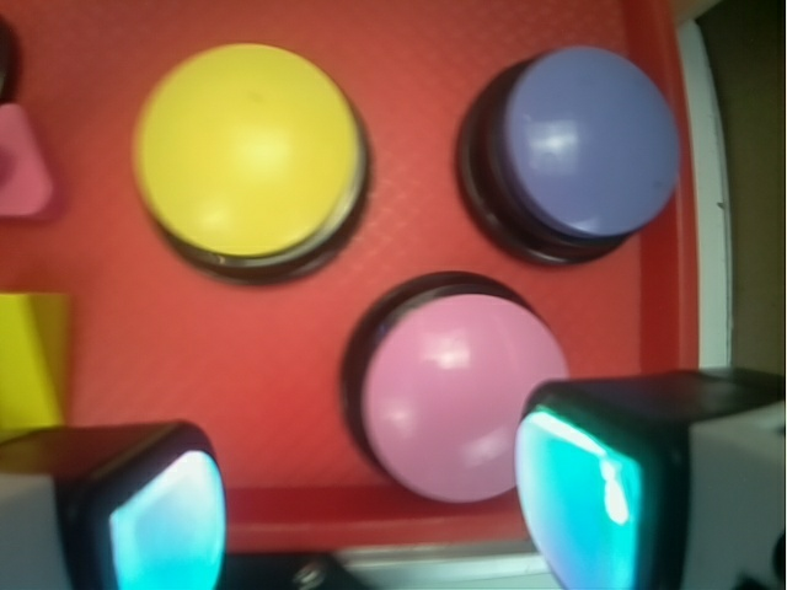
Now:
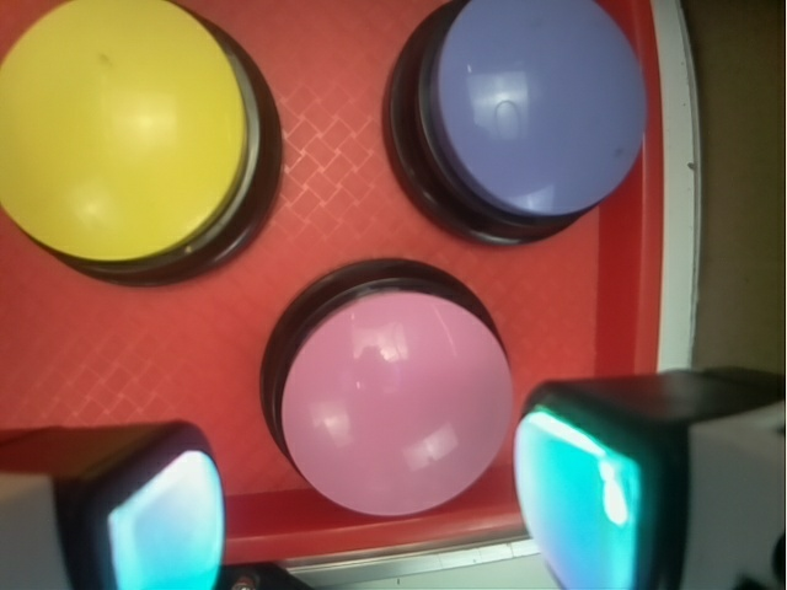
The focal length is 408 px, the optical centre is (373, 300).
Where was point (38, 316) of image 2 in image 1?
[149, 308]
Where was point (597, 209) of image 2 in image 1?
[638, 237]
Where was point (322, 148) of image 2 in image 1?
[404, 179]
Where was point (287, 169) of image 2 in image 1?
[373, 194]
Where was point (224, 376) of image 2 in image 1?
[305, 371]
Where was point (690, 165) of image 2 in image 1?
[719, 204]
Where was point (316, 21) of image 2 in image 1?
[400, 77]
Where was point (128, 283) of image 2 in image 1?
[235, 281]
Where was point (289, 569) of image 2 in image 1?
[349, 562]
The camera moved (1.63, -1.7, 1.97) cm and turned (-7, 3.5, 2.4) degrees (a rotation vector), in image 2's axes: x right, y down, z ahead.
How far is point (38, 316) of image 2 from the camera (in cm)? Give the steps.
Match in image 1: (149, 308)
Lens distortion: too large to triangulate
Depth by eye ~ 12.9 cm
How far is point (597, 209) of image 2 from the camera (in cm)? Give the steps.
Match in image 1: (638, 237)
Lens distortion: too large to triangulate
Depth by eye ~ 15.5 cm
